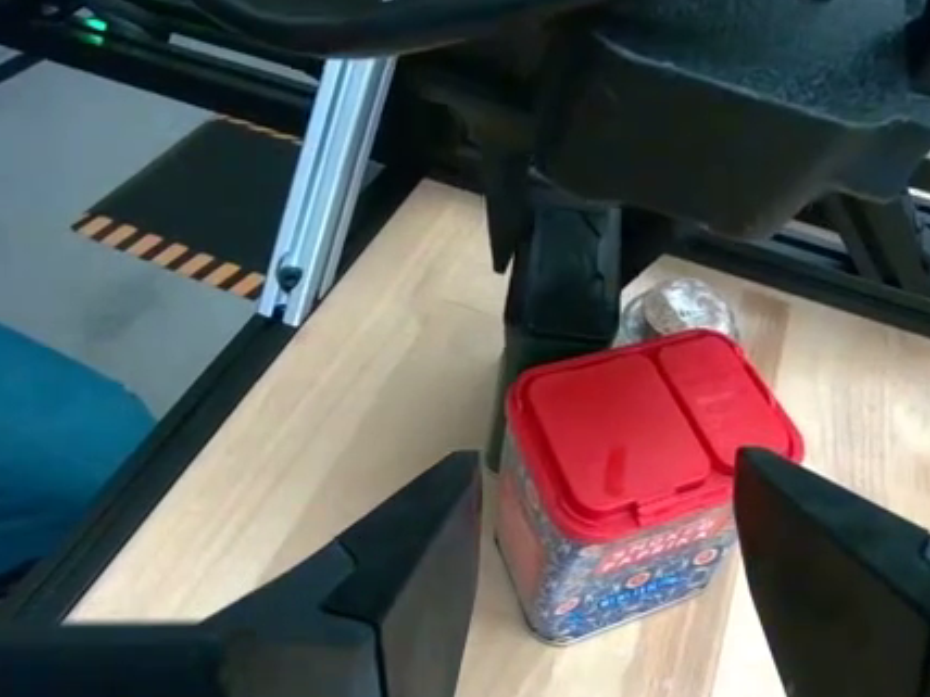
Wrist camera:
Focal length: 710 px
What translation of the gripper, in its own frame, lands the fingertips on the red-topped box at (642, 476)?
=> 13 mm right, 25 mm down, 43 mm forward
